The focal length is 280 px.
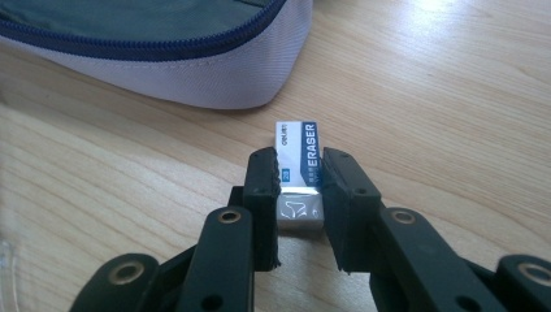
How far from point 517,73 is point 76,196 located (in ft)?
0.748

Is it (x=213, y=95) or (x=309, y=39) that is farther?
(x=309, y=39)

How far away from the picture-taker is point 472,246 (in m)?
0.105

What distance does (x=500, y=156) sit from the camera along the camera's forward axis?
12.7 cm

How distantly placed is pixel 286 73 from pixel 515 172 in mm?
111

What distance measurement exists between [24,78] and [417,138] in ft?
0.645

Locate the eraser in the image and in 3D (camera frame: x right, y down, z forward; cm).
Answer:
(298, 170), at (0.8, 0.5, 9.6)

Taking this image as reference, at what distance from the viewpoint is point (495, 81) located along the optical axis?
153 millimetres

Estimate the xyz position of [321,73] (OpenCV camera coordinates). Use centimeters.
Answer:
(2.5, -4.4, 15.2)

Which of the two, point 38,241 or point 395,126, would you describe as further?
point 395,126

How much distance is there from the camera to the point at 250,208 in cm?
7.3

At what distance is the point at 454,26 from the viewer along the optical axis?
179 mm

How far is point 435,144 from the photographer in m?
0.129

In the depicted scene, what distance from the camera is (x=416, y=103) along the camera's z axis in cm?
14.3

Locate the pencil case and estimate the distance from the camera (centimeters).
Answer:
[156, 52], 9.7 centimeters

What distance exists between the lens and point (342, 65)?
0.511 feet

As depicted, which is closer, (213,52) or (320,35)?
(213,52)

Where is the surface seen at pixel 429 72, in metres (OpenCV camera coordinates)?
(0.085, -0.046, 0.155)
